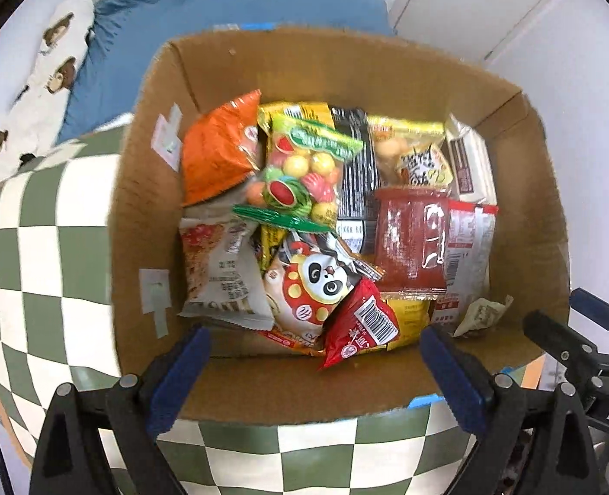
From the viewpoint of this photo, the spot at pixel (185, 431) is 20.1 cm away.
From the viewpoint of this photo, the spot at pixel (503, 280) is 23.0 cm away.
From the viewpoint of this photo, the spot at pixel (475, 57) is 124.9 cm away.
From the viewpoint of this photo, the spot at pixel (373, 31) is 72.1 cm away.
